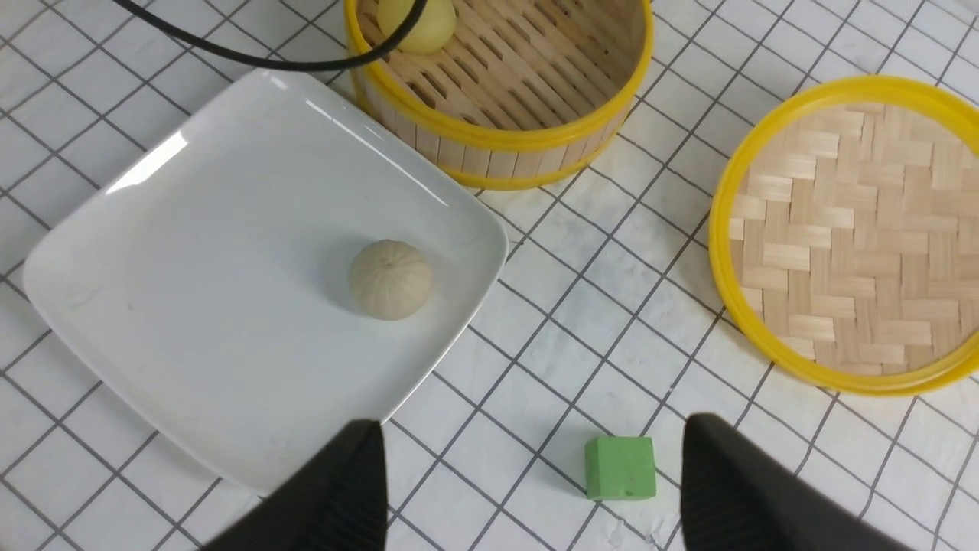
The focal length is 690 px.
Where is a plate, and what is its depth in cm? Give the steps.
Position in the image: (185, 278)
Opposite edges: (140, 412), (391, 134)
Apparent size = √((391 - 140)² + (412 - 134)²) = 375 px
Actual size ≈ 24.3 cm
Distance from the camera = focal length · actual size / apparent size = 690 · 24.3 / 375 = 44.7 cm
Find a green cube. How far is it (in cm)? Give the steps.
Position in the image: (620, 465)
Opposite edges: (586, 468), (655, 468)
Apparent size = 655 - 586 = 69 px
Actual size ≈ 4.1 cm
Distance from the camera = focal length · actual size / apparent size = 690 · 4.1 / 69 = 41.0 cm
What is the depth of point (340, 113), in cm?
50.3
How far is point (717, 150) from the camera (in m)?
0.552
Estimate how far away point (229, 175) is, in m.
0.487
